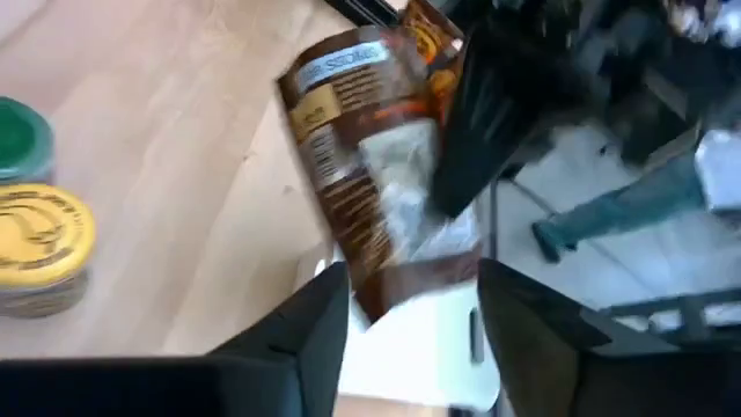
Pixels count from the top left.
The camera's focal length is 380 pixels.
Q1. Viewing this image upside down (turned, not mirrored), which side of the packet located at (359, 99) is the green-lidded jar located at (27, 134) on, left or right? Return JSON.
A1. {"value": "right"}

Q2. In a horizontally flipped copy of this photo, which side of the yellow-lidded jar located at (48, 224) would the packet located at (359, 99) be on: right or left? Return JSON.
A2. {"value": "left"}

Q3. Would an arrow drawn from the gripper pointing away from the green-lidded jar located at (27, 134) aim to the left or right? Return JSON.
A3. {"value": "right"}

